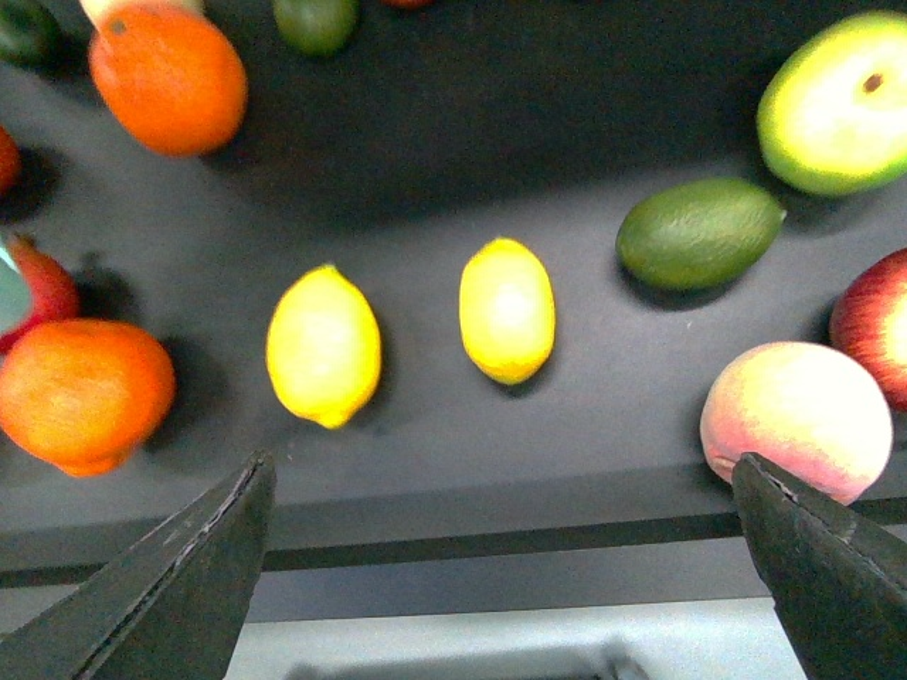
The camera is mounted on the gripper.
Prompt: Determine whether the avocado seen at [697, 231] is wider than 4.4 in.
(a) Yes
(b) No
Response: (b)

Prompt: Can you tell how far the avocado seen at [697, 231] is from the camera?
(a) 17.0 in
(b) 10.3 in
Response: (b)

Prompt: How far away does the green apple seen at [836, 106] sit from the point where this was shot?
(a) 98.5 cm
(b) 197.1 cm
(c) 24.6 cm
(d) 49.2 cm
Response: (c)

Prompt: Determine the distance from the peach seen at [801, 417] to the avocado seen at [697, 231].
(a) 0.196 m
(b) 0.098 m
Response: (b)

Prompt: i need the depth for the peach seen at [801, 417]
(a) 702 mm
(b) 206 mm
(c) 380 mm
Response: (b)

